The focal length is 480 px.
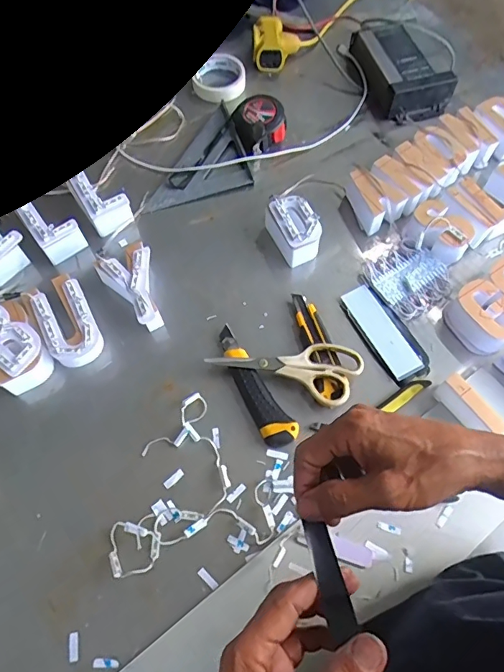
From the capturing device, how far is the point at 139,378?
2.014 feet

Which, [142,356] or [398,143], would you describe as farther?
[398,143]

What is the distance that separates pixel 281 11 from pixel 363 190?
17.57 inches

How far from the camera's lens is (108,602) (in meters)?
0.501

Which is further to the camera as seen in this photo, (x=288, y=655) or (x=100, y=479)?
(x=100, y=479)

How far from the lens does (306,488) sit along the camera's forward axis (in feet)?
1.095

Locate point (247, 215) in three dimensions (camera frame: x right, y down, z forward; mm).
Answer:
(-7, -181, 714)

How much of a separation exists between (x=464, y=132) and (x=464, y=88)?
154mm

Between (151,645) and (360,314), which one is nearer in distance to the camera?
(151,645)

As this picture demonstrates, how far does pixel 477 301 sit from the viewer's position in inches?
23.55

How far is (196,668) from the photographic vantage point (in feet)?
1.581

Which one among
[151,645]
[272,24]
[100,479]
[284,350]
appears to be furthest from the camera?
[272,24]

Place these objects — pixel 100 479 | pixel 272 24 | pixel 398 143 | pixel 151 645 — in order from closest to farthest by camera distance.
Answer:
1. pixel 151 645
2. pixel 100 479
3. pixel 398 143
4. pixel 272 24

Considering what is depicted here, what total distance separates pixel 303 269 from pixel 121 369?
28.4cm

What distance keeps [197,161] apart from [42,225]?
0.255 m

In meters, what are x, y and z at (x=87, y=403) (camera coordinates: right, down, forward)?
(-0.207, 0.085, 0.600)

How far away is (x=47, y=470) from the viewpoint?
560 mm

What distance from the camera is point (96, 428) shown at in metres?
0.584

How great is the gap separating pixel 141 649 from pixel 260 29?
918 mm

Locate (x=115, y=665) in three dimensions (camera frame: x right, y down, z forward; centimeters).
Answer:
(-13.6, 33.0, 47.7)

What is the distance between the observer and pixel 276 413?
57.0 centimetres

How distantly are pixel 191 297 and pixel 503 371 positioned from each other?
42.1 cm

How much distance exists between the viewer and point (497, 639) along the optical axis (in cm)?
29.9
